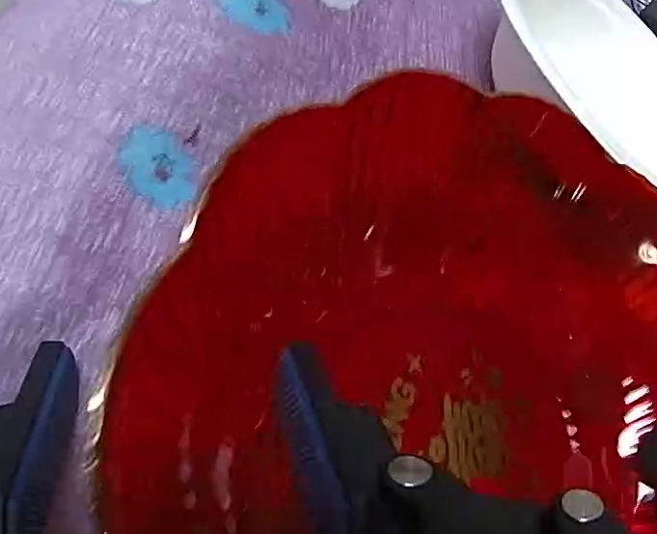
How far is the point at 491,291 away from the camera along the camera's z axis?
16.7cm

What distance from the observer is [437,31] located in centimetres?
23.5

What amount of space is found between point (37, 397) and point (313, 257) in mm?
68

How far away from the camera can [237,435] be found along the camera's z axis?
119mm

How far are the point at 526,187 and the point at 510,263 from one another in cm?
2.2

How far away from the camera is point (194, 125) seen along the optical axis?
0.16 metres

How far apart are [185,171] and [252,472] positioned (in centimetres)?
7.7

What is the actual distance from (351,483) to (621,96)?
0.24 metres

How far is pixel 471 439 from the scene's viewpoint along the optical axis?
0.15 m

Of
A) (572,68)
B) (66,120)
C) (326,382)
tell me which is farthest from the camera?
(572,68)

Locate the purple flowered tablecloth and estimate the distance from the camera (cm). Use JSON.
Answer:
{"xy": [24, 131], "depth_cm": 13.2}

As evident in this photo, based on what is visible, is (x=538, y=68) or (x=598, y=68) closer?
(x=538, y=68)

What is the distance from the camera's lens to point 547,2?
0.789 ft

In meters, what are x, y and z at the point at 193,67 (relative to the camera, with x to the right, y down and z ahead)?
(-0.038, -0.059, 0.164)

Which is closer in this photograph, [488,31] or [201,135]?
[201,135]

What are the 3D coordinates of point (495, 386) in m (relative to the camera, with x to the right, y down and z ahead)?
(0.048, 0.034, 0.162)

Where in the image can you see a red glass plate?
(449, 284)

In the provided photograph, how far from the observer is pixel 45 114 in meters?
0.14

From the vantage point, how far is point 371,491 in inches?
3.19
